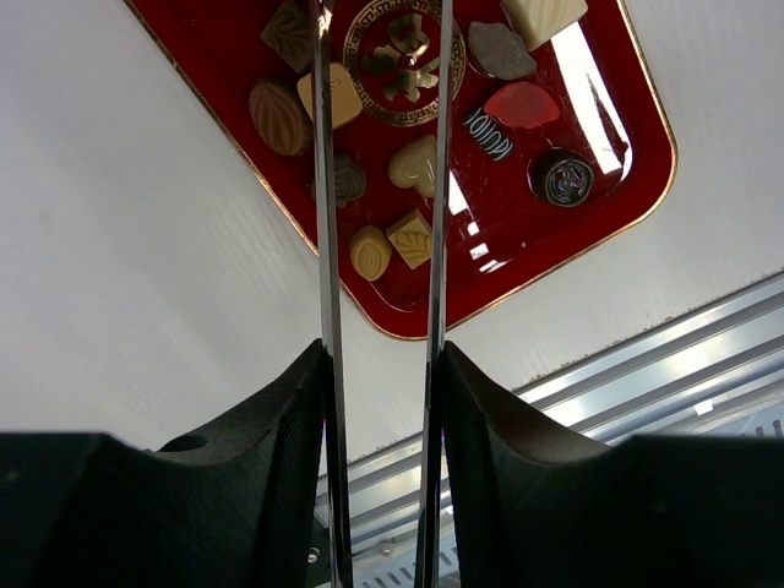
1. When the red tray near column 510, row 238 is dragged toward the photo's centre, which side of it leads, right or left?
left
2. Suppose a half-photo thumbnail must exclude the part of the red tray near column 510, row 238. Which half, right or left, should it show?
left
